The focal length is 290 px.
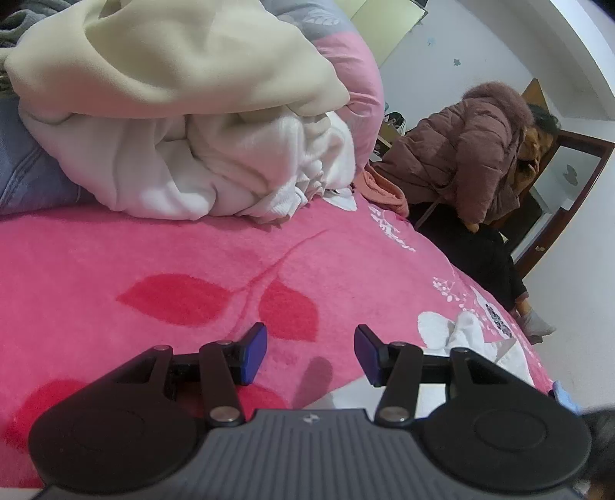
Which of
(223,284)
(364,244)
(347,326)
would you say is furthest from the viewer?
(364,244)

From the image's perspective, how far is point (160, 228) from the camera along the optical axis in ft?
0.560

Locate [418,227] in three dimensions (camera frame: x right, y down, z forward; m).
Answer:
(0.307, -0.103, 0.760)

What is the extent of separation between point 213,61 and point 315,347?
0.177 metres

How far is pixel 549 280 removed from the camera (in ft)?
4.605

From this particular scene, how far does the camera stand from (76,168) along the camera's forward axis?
4.63 inches

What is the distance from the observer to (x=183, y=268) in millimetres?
158

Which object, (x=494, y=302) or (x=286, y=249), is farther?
(x=494, y=302)

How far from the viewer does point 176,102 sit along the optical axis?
0.118 m

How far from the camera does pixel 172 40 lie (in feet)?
0.314

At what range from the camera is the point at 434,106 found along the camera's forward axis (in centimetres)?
185.1

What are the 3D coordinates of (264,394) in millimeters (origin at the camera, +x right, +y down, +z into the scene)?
(-21, 62, 125)

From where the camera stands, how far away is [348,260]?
0.302m

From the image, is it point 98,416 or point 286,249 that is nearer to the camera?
point 98,416

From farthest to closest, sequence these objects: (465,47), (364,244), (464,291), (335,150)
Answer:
1. (465,47)
2. (464,291)
3. (364,244)
4. (335,150)

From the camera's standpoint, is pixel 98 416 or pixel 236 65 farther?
pixel 236 65

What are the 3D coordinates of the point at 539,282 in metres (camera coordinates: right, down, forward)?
(1.556, 0.124, 1.477)

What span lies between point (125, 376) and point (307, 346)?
11.5 centimetres

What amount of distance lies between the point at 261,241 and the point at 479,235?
2.698 ft

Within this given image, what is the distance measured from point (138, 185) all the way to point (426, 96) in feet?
7.615

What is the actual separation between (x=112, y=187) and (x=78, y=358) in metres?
0.108

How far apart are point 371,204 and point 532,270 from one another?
1.744 metres

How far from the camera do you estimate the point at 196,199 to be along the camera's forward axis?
0.192 m
